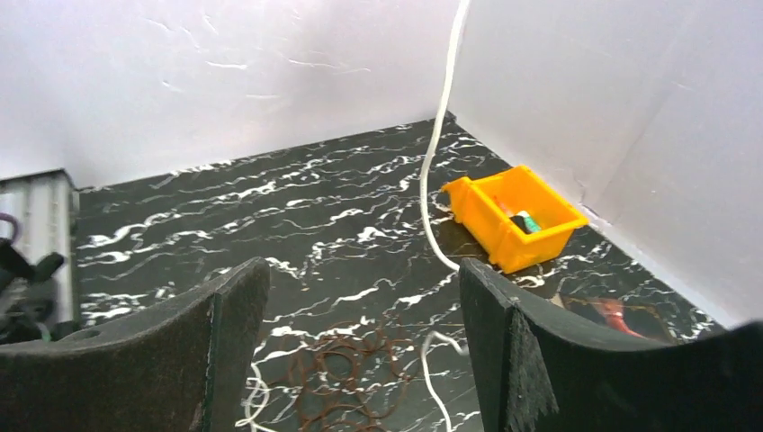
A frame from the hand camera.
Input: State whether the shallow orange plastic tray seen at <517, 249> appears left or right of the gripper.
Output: right
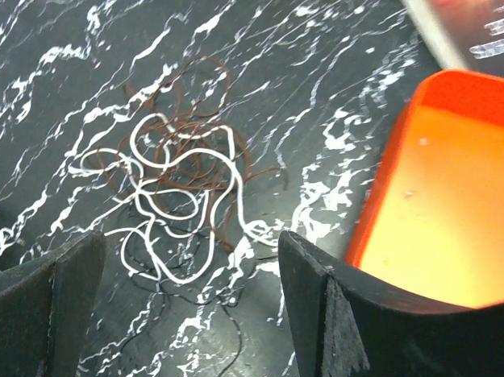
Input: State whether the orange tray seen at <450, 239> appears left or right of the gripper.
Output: right
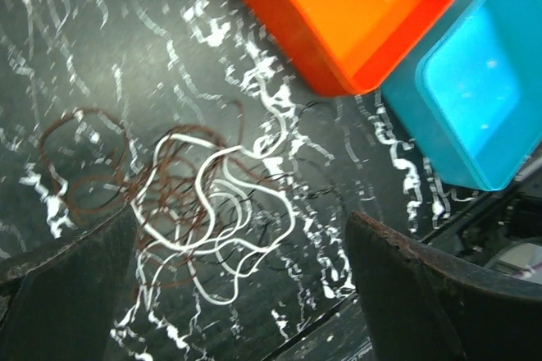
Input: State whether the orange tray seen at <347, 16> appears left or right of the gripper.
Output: right
